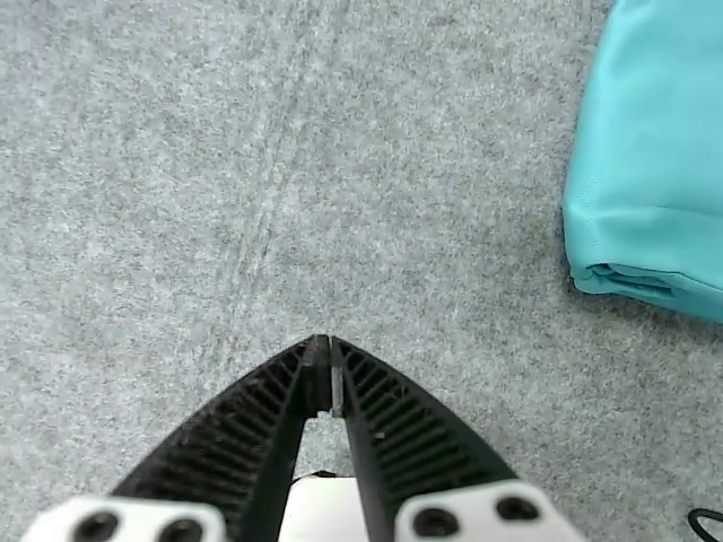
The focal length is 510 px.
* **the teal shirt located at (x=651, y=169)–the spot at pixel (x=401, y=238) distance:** 0.114 meters
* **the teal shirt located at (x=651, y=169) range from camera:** 0.228 meters
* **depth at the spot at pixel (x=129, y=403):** 0.253 meters
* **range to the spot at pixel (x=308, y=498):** 0.242 meters
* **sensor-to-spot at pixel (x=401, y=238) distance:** 0.239 meters
